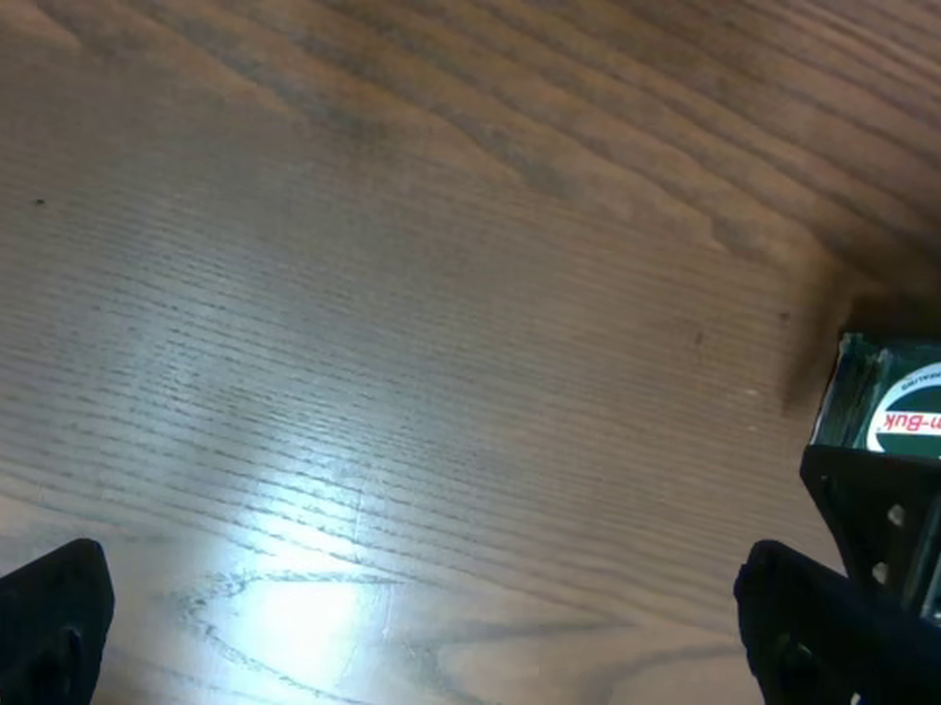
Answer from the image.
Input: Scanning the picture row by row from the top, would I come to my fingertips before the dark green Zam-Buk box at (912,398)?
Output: No
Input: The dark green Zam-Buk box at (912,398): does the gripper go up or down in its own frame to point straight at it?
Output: Down
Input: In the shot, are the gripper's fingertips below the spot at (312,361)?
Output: Yes
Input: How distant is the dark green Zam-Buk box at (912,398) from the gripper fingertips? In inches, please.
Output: Around 10.2 inches
